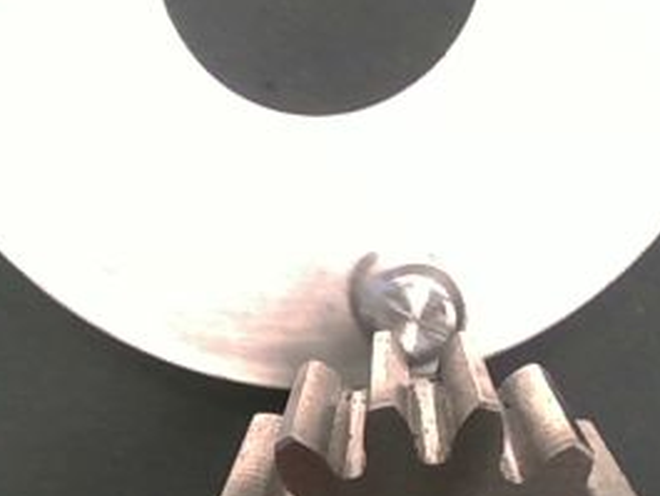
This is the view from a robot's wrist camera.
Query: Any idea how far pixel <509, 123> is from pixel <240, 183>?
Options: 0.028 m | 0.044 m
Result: 0.044 m
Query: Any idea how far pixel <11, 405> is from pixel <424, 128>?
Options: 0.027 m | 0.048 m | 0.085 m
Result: 0.085 m
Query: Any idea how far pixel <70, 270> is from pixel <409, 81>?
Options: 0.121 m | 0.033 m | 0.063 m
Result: 0.063 m
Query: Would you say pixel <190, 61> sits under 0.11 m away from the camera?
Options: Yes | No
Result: No
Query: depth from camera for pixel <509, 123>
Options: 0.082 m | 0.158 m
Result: 0.158 m
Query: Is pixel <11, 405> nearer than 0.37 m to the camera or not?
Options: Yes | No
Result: Yes
